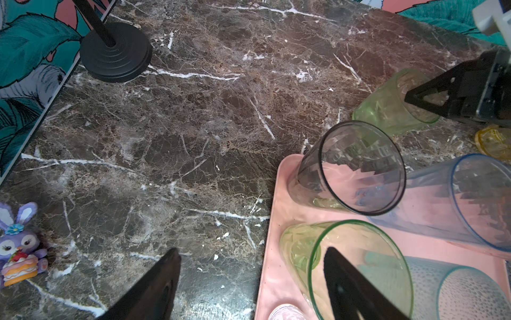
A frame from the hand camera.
**Question:** How far apart are the fingertips and the black stand at (116, 49)? Report lengths in centimeters. Roughly is fine. Answer in JSON.
**Answer:** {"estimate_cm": 39}

